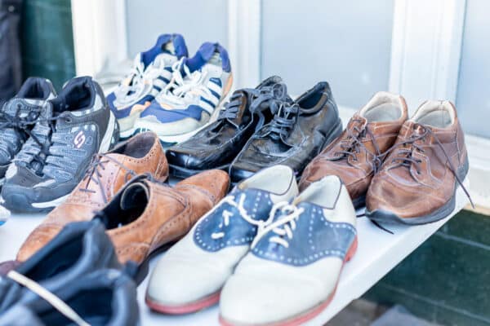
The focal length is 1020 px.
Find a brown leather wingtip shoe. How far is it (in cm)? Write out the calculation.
Location: (100, 186)
Edge pixels: (17, 254), (158, 140)
Size in the image = sqrt((158 - 17)^2 + (254 - 140)^2) = 181 px
True size ≈ 26.0 cm
Distance = focal length * true size / size in the image = 1020 * 26.0 / 181 = 146.5 cm
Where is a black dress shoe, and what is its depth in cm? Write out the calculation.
Location: (227, 130)
Edge pixels: (174, 175), (282, 83)
Size in the image = sqrt((282 - 174)^2 + (175 - 83)^2) = 142 px
True size ≈ 23.6 cm
Distance = focal length * true size / size in the image = 1020 * 23.6 / 142 = 169.5 cm
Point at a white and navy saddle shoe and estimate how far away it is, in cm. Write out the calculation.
Location: (218, 244)
Edge pixels: (156, 309), (288, 167)
Size in the image = sqrt((288 - 156)^2 + (309 - 167)^2) = 194 px
True size ≈ 25.2 cm
Distance = focal length * true size / size in the image = 1020 * 25.2 / 194 = 132.5 cm
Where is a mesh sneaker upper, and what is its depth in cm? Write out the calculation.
Location: (63, 137)
Edge pixels: (27, 186), (99, 86)
Size in the image = sqrt((99 - 27)^2 + (186 - 86)^2) = 123 px
True size ≈ 19.3 cm
Distance = focal length * true size / size in the image = 1020 * 19.3 / 123 = 160.0 cm
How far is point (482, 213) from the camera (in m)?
1.97
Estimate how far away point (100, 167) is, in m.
1.47
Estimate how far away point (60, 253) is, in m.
1.23
